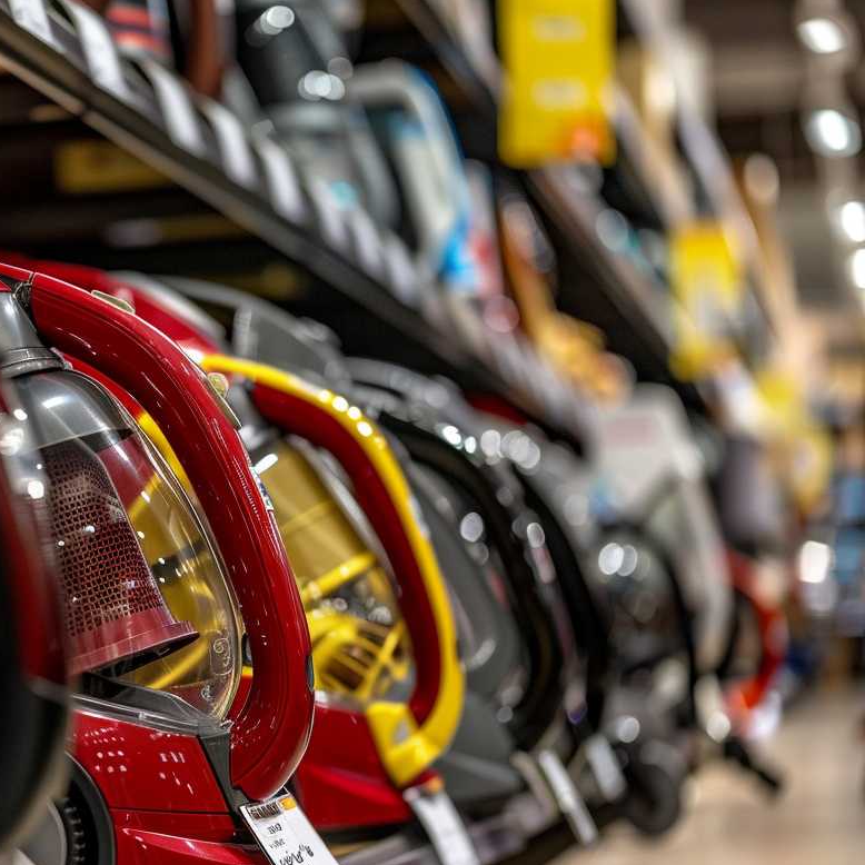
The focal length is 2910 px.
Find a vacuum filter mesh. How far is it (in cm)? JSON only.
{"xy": [102, 565], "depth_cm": 128.0}
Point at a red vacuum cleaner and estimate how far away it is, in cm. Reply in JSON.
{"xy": [109, 563], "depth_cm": 128.2}
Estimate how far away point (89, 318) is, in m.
1.31
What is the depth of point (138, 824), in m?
1.27
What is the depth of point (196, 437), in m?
1.32
